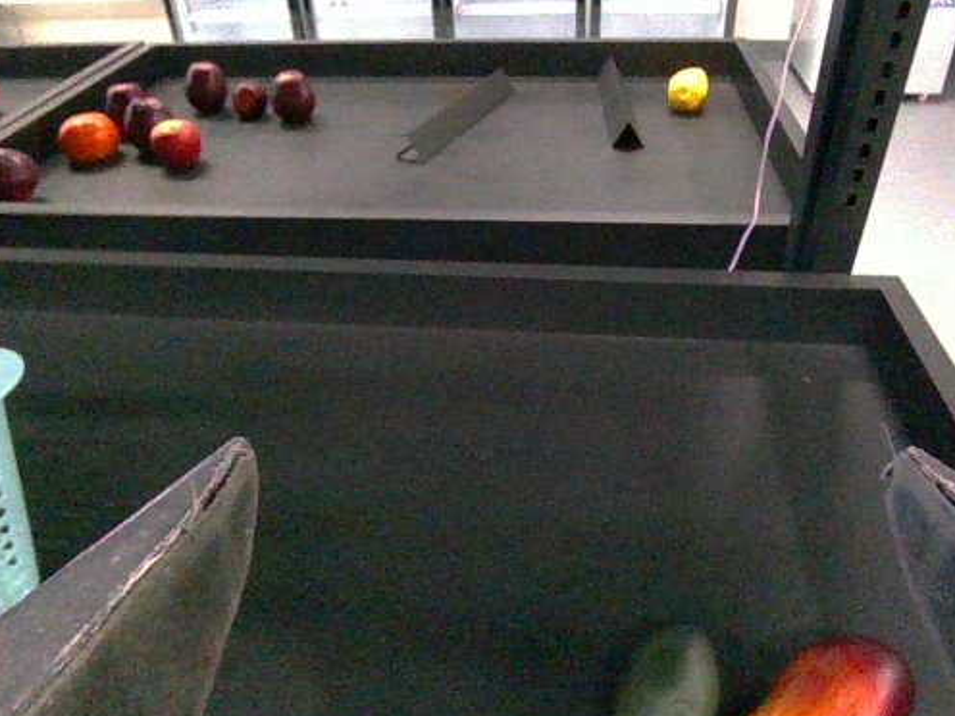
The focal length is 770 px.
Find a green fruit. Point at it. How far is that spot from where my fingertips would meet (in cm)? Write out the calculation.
Where the fingertips would meet: at (567, 471), depth ~ 10.0 cm
Green fruit: at (667, 697), depth ~ 43.4 cm
Forward = object depth - fingertip depth = 43.4 - 10.0 = 33.4 cm
Right of the fingertips ~ 8.3 cm
Down from the fingertips ~ 20.5 cm
Distance = sqrt(forward**2 + right**2 + down**2) = sqrt(33.4**2 + 8.3**2 + 20.5**2) = 40.1 cm
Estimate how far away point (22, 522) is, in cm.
48.6
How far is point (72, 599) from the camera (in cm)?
7.0
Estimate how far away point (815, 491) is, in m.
0.623
